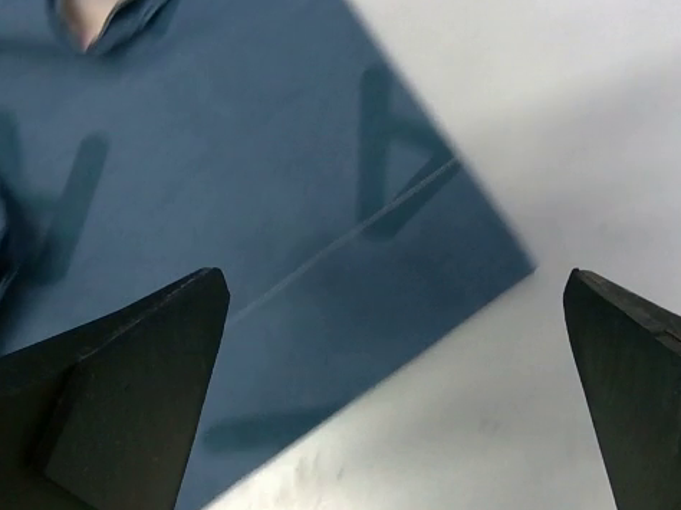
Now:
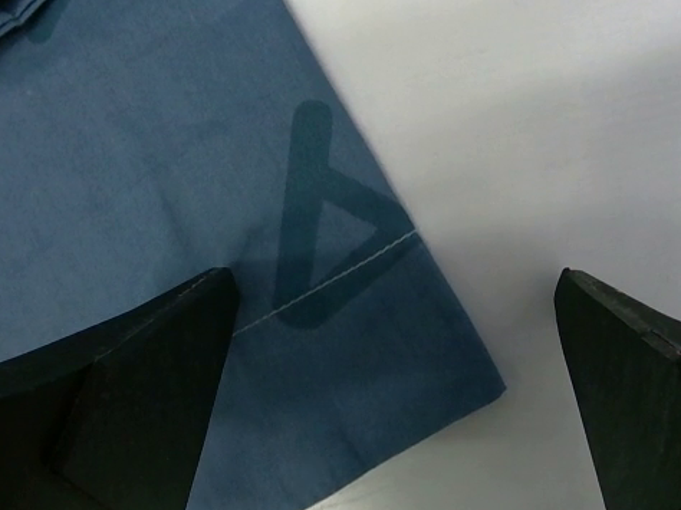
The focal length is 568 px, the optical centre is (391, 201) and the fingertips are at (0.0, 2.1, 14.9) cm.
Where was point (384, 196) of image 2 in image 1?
[433, 132]
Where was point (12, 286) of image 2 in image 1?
[150, 226]
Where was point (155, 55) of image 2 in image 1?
[250, 41]
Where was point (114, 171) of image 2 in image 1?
[224, 130]
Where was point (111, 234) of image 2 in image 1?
[226, 179]
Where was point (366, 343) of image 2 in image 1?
[427, 247]
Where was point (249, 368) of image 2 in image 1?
[339, 275]
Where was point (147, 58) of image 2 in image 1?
[243, 43]
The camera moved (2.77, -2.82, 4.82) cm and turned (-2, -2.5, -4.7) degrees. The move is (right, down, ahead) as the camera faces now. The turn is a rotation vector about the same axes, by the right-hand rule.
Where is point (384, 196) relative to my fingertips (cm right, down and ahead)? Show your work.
Same point in image 1: (433, 132)
Lens distortion: small
Without the rotation = (433, 132) rotated by (2, 2.5, 4.7) degrees = (465, 116)
Disparity in x = 465 - 384 = 81 px
Pixels from centre = 465 - 391 = 74 px
Depth = (focal length * move right - pixels from centre * move ahead) / disparity = (568 * 2.77 - 74 * 4.82) / 81 = (1573.36 - 356.68) / 81 = 1216.68 / 81 = 15.0 cm
Right of the camera = (x - centre x) * depth / focal length = (384 - 391) * 15.0 / 568 = -0.2 cm
Down from the camera = (y - centre y) * depth / focal length = (196 - 201) * 15.0 / 568 = -0.1 cm
Offset = (right, down, depth) - fingertips = (-0.2, -0.1, 15.0) - (0.0, 2.1, 14.9) = (-0.2, -2.2, 0.1) cm
Between the fingers? no
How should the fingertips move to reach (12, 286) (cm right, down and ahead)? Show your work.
Same point in image 1: (150, 226)
Lens distortion: small
Without the rotation = (150, 226) rotated by (2, 2.5, 4.7) degrees = (178, 187)
Disparity in x = 178 - 12 = 166 px
Pixels from centre = 178 - 391 = -213 px
Depth = (focal length * move right - pixels from centre * move ahead) / disparity = (568 * 2.77 - (-213) * 4.82) / 166 = (1573.36 - (-1026.66)) / 166 = 2600.02 / 166 = 15.7 cm
Right of the camera = (x - centre x) * depth / focal length = (12 - 391) * 15.7 / 568 = -10.5 cm
Down from the camera = (y - centre y) * depth / focal length = (286 - 201) * 15.7 / 568 = 2.3 cm
Offset = (right, down, depth) - fingertips = (-10.5, 2.3, 15.7) - (0.0, 2.1, 14.9) = (-10.5, 0.2, 0.8) cm
Between the fingers? no
